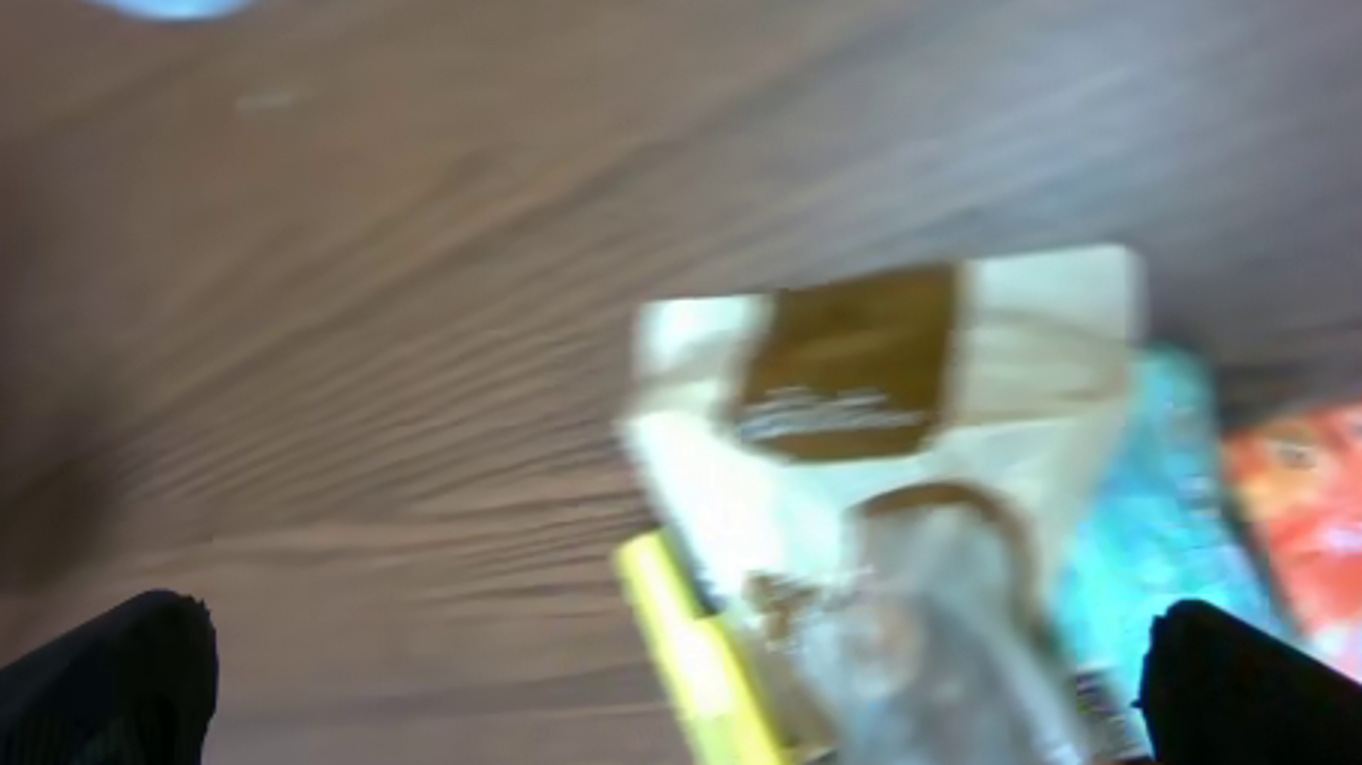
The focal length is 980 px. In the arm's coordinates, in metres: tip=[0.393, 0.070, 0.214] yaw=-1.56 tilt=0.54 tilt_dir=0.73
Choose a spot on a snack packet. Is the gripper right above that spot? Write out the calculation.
Snack packet: pixel (1348, 475)
Where the gripper would land: (924, 406)
Offset right in the picture ≈ 0.100 m
Offset up in the picture ≈ -0.015 m
Picture right, in the arm's axes = (cos(yaw), sin(yaw)) = (cos(-1.56), sin(-1.56)) = (0.011, -1.000)
Picture up, in the arm's axes = (-sin(yaw), cos(yaw)) = (1.000, 0.011)
Move = offset right * picture right + offset up * picture up = 0.100 * (0.011, -1.000) + (-0.015) * (1.000, 0.011) = (-0.014, -0.100) m
Goal = tip + move = (0.393, 0.070) + (-0.014, -0.100) = (0.379, -0.030) m
Length of the move = sqrt((-0.014)^2 + (-0.100)^2) = 0.101 m
Lined up (within 0.02 m)? 0.101 >= 0.02, so no
